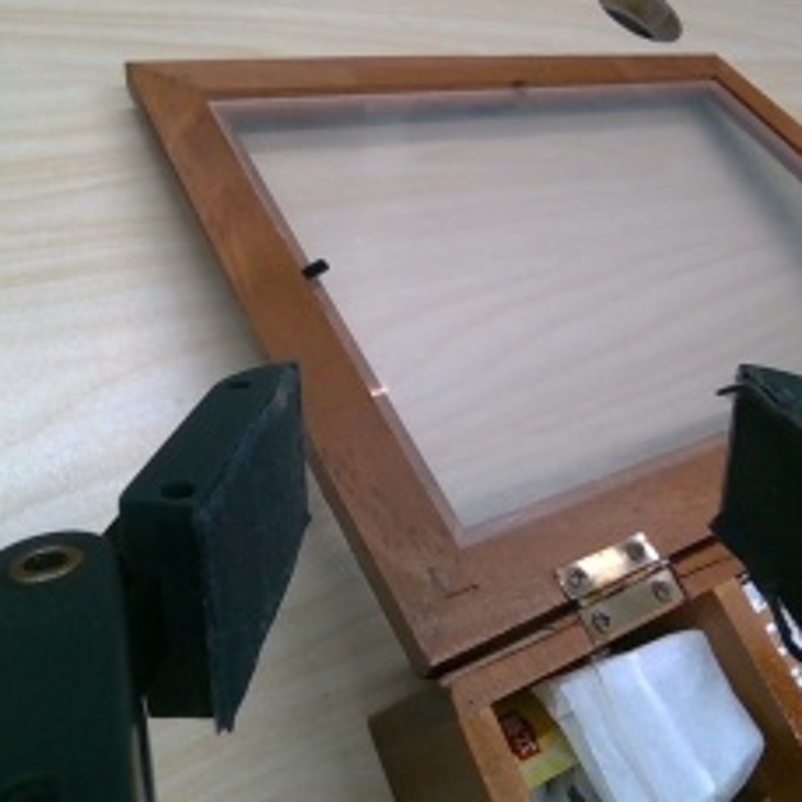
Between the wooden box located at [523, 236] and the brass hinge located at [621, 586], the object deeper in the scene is the wooden box.
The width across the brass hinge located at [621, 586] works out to 0.015 m.
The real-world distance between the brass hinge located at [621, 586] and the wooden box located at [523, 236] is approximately 0.147 m.
